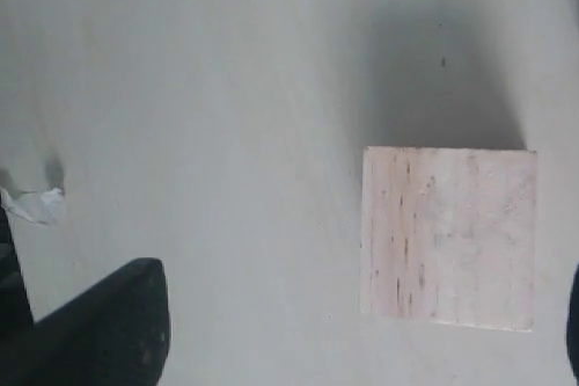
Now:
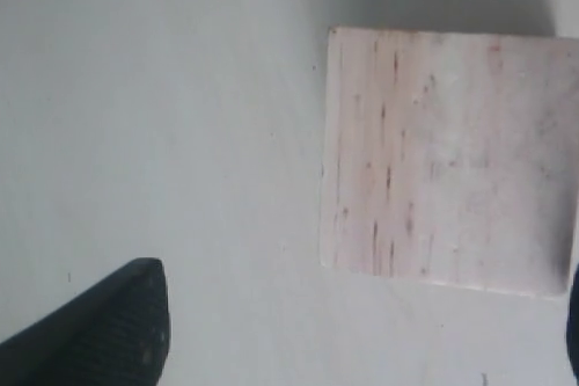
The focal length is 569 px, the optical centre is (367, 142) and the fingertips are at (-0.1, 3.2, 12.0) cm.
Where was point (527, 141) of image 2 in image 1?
[497, 219]
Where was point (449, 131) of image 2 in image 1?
[446, 213]
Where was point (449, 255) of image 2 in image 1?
[450, 301]
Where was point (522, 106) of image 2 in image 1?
[492, 195]
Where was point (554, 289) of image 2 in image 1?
[524, 323]
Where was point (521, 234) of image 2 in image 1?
[499, 284]
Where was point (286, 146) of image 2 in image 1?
[329, 234]
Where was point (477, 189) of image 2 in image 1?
[467, 253]
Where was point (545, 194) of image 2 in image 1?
[513, 255]
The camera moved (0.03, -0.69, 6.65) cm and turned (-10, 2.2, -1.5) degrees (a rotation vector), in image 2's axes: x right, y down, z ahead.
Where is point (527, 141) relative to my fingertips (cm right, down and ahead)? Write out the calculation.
Match in image 1: (497, 219)
Lens distortion: small
With the camera's turn undone = (497, 219) rotated by (10, -2.2, 1.5) degrees = (472, 122)
Parallax in x = 472 - 527 = -55 px
Pixels from centre = 472 - 367 = 105 px
Depth = (focal length * move right - pixels from centre * move ahead) / parallax = (569 * 0.03 - 105 * 6.65) / (-55) = (17.07 - 698.25) / (-55) = -681.18 / (-55) = 12.4 cm
Right of the camera = (x - centre x) * depth / focal length = (527 - 367) * 12.4 / 569 = 3.5 cm
Down from the camera = (y - centre y) * depth / focal length = (141 - 142) * 12.4 / 569 = 0.0 cm
From the fingertips = (right, down, depth) - fingertips = (3.5, 0.0, 12.4) - (-0.1, 3.2, 12.0) = (3.6, -3.2, 0.4) cm
Would the fingertips close on that exact spot? no
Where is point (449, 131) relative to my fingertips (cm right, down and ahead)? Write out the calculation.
Match in image 1: (446, 213)
Lens distortion: small
With the camera's turn undone = (446, 213) rotated by (10, -2.2, 1.5) degrees = (423, 115)
Parallax in x = 423 - 449 = -26 px
Pixels from centre = 423 - 367 = 56 px
Depth = (focal length * move right - pixels from centre * move ahead) / parallax = (569 * 0.03 - 56 * 6.65) / (-26) = (17.07 - 372.4) / (-26) = -355.33 / (-26) = 13.7 cm
Right of the camera = (x - centre x) * depth / focal length = (449 - 367) * 13.7 / 569 = 2.0 cm
Down from the camera = (y - centre y) * depth / focal length = (131 - 142) * 13.7 / 569 = -0.3 cm
From the fingertips = (right, down, depth) - fingertips = (2.0, -0.3, 13.7) - (-0.1, 3.2, 12.0) = (2.1, -3.5, 1.7) cm
Would the fingertips close on that exact spot? no
